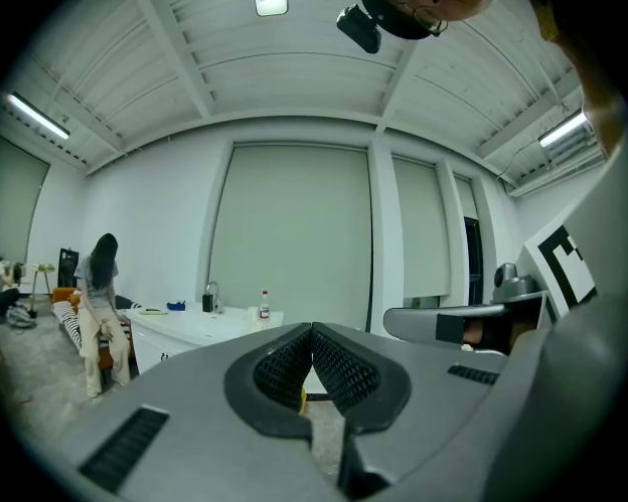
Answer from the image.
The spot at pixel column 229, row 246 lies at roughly 1.46 m from the camera.
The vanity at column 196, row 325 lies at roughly 0.89 m from the camera.
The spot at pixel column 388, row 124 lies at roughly 1.46 m from the camera.
